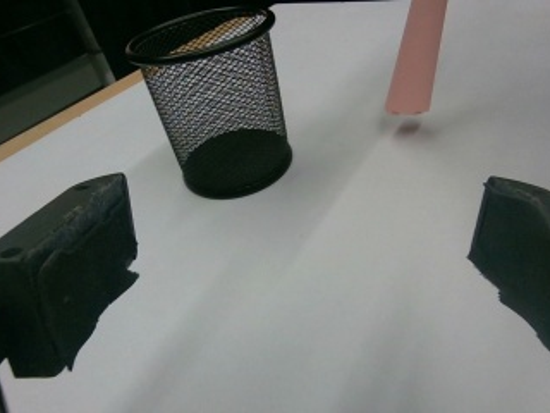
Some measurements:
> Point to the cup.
column 213, row 104
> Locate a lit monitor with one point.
The camera can't see the lit monitor from here.
